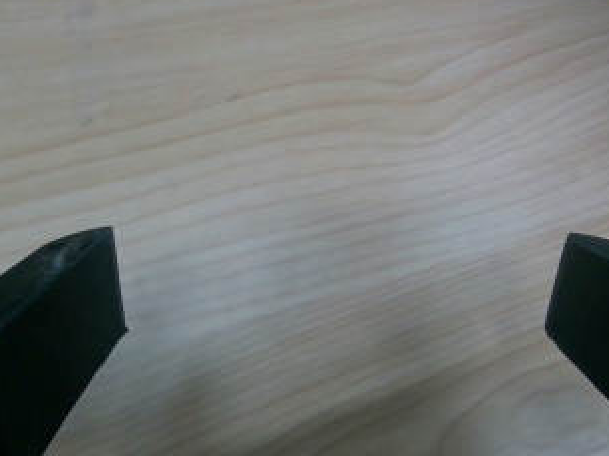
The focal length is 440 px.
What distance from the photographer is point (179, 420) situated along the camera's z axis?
0.364ft

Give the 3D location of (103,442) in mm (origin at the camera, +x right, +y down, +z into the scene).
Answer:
(-51, 54, 108)

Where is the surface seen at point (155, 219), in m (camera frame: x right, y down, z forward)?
(-0.048, -0.003, 0.140)

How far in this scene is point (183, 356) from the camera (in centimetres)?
11.9

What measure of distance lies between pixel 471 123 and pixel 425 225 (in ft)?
0.159

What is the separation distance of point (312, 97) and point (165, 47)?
0.068 m

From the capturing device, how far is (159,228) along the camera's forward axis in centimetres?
13.8

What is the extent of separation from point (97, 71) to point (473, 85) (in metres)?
0.149

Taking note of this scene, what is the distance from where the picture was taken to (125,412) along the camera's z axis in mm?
112

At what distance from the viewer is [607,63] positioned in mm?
177

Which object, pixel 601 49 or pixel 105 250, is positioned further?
pixel 601 49

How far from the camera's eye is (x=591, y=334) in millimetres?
80

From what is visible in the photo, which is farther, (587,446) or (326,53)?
(326,53)

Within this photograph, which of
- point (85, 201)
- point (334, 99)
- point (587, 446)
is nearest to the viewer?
point (587, 446)

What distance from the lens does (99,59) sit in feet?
0.580

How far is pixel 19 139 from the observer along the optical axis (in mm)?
156

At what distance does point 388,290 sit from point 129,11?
16.7cm

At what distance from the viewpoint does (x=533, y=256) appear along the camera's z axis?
0.441 feet

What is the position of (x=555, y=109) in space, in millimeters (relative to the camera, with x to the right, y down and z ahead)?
(94, -44, 164)

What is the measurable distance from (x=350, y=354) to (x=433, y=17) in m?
0.151

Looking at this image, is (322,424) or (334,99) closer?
(322,424)

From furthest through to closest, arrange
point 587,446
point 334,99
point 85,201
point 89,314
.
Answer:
point 334,99 → point 85,201 → point 587,446 → point 89,314

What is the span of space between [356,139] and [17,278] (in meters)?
0.117
